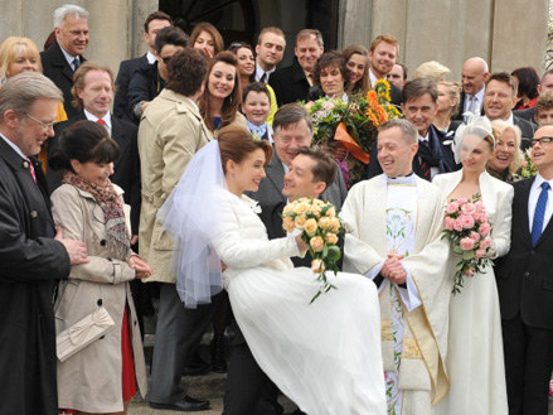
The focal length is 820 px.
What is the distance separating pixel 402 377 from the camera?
523 centimetres

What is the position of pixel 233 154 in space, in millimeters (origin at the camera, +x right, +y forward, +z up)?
(-245, 4710, 304)

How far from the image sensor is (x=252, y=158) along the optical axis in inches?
185

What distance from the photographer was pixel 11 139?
13.1ft

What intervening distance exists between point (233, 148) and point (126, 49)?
17.8 ft

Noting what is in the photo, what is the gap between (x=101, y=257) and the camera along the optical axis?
4.58 meters

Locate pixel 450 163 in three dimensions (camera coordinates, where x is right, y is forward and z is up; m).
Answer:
(1.37, 6.39, 0.35)

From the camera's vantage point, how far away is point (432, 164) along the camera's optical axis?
6.34 m

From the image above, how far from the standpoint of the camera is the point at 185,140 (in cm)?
566

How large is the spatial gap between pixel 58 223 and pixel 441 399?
2.71 meters

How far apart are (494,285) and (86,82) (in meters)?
3.11

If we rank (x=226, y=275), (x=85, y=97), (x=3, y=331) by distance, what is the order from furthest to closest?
(x=85, y=97), (x=226, y=275), (x=3, y=331)

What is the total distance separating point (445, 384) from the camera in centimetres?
534

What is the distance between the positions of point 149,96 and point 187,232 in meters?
2.45

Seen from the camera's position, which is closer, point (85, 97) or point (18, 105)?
point (18, 105)

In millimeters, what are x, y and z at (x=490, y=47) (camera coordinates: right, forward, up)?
(3126, 11815, 2337)

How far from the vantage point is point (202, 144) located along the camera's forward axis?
18.9 ft

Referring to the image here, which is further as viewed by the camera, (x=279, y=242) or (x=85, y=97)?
(x=85, y=97)

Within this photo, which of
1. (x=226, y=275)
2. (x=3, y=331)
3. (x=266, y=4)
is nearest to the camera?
(x=3, y=331)

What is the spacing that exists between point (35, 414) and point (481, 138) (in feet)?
10.7

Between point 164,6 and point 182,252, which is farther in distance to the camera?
point 164,6

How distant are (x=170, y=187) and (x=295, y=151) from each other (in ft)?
2.93

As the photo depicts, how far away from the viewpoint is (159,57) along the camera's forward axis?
674cm
